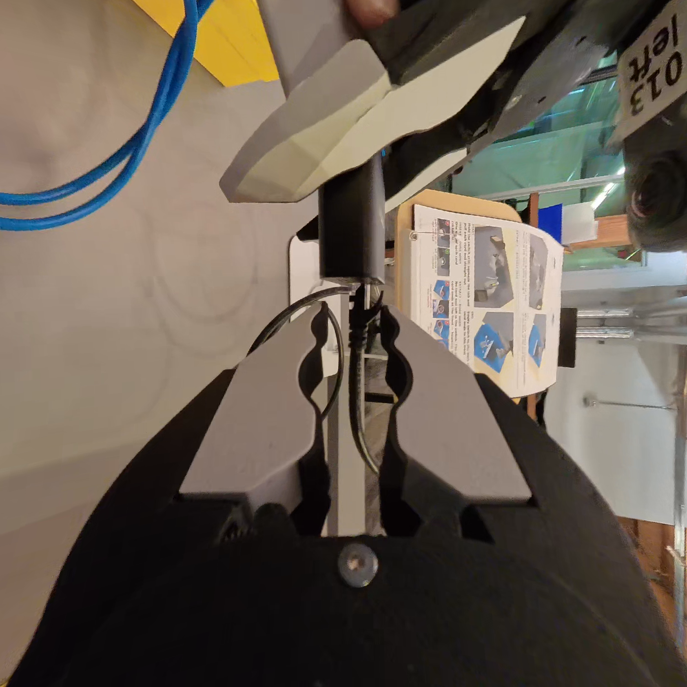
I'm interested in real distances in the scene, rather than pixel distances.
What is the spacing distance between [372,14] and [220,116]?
0.351m

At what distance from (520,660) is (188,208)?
37.6cm

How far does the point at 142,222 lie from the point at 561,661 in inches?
13.60

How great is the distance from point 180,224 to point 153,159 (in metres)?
0.056

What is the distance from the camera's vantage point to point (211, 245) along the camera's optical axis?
1.154 ft

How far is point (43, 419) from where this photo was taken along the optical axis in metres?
0.227

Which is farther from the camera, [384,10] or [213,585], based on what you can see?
[384,10]

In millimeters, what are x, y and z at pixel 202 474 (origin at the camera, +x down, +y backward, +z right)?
(26, -68, -28)

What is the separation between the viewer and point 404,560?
5.0 centimetres

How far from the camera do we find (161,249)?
0.301m

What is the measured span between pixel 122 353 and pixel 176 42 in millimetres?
216

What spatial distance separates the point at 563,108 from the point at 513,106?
6.445 meters

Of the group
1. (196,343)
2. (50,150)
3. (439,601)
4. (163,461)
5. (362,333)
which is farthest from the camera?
(196,343)

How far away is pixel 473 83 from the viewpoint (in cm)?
9.8

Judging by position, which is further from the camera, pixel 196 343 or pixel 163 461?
pixel 196 343

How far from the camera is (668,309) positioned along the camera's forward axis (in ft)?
9.697

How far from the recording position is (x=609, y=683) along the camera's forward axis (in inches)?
1.53

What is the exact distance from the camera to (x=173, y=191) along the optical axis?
31.0 cm

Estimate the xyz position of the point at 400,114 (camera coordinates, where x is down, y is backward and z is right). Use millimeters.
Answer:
(-66, -93, 16)

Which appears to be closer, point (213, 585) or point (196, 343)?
point (213, 585)

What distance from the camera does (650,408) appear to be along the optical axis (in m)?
3.710

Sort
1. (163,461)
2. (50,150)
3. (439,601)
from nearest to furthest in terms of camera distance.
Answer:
(439,601), (163,461), (50,150)

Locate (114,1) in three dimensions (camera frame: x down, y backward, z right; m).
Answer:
(-0.270, -0.261, -0.180)
